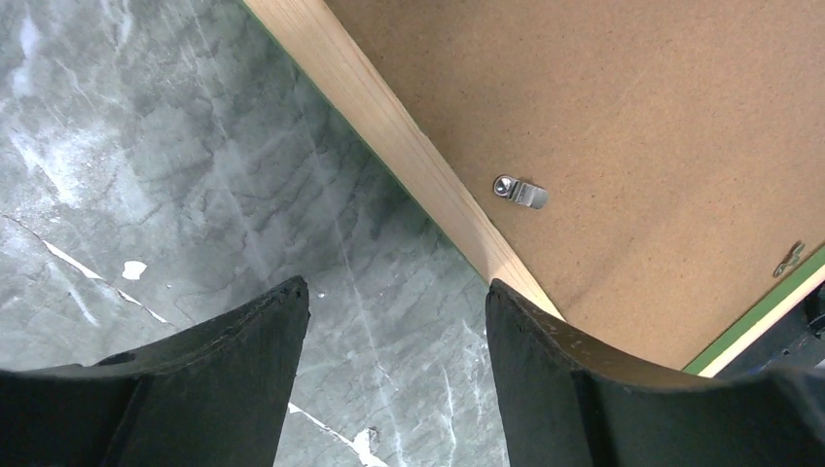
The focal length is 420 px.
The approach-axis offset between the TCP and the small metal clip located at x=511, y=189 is 0.028 m.
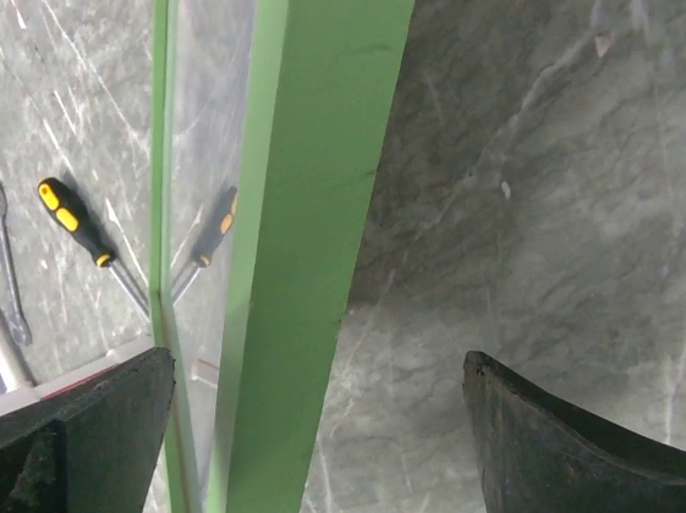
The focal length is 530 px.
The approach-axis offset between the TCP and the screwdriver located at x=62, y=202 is 0.298 m.
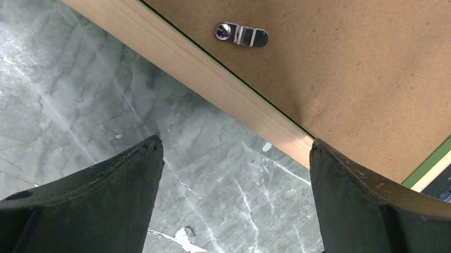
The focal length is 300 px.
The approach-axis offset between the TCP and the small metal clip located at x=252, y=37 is 0.021 m.
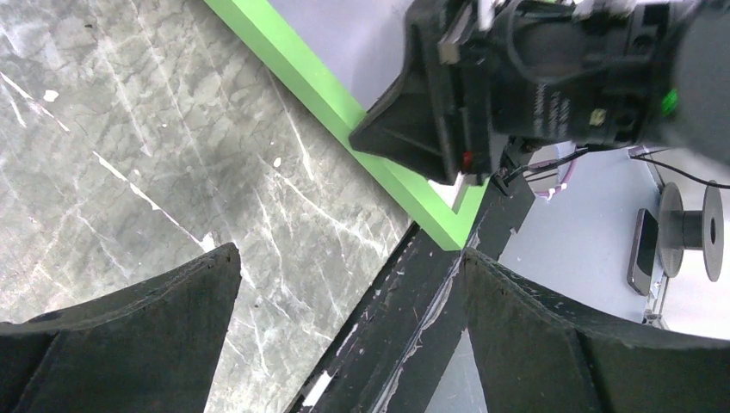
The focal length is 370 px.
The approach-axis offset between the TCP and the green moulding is 0.149 m.
